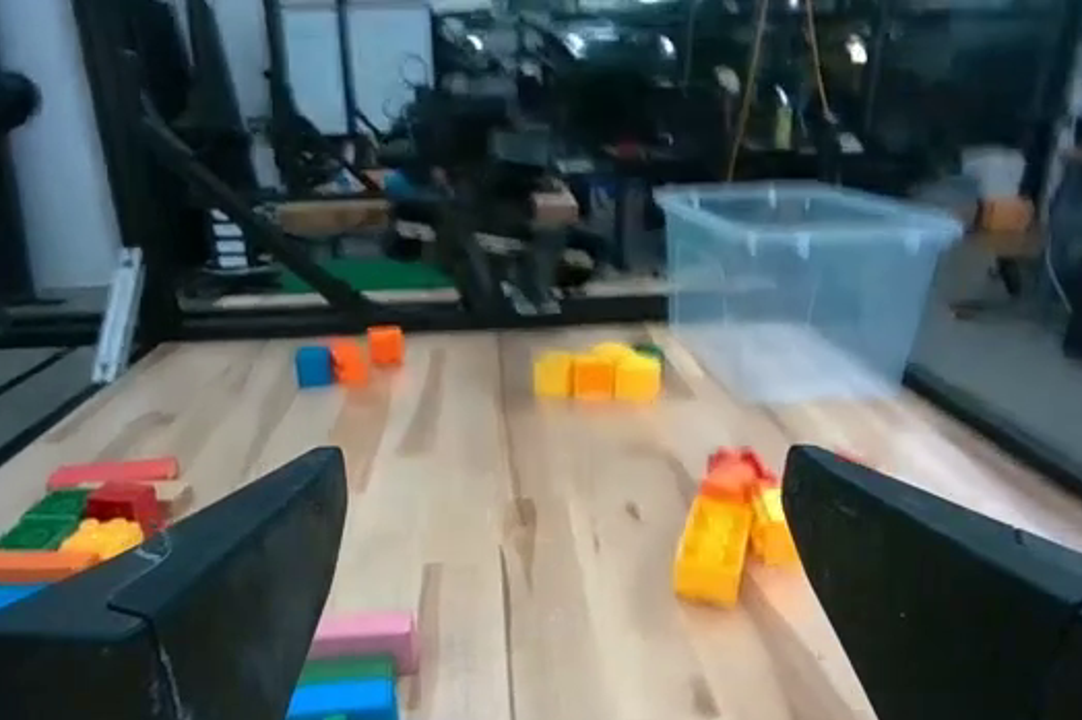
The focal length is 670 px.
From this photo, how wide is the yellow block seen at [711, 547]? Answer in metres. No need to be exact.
0.03 m.

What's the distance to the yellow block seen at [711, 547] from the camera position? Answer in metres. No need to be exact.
0.35 m.

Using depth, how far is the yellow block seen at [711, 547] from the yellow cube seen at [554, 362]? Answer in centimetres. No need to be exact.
27 cm.

